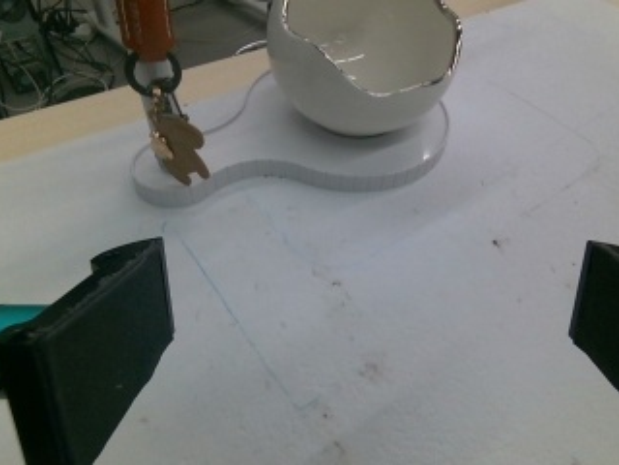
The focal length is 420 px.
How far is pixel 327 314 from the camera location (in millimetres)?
240

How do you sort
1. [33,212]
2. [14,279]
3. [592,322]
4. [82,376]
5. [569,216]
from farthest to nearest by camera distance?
[569,216] → [33,212] → [14,279] → [592,322] → [82,376]

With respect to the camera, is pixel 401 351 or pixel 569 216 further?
pixel 569 216

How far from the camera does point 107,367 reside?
70mm

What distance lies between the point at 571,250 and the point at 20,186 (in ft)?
1.238

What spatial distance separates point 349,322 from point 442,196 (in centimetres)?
12.7

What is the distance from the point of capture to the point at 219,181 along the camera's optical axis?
29.5cm

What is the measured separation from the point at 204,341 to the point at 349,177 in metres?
0.146

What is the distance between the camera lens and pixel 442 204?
0.300m

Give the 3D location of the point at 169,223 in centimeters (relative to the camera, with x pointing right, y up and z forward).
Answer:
(-9.0, 0.6, 27.7)

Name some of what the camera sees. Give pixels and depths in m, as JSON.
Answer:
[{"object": "bowl", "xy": [364, 72], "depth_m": 0.340}, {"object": "small bear-shaped charm", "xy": [180, 148], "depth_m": 0.251}]

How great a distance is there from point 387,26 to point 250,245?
0.684 ft

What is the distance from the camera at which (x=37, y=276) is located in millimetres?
248

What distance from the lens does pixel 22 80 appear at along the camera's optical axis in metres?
1.384

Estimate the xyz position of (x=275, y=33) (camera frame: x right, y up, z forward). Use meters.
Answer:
(-0.022, 0.130, 0.275)

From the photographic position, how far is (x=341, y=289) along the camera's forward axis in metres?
0.251

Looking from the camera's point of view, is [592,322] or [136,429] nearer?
[592,322]

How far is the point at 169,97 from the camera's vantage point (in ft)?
0.758
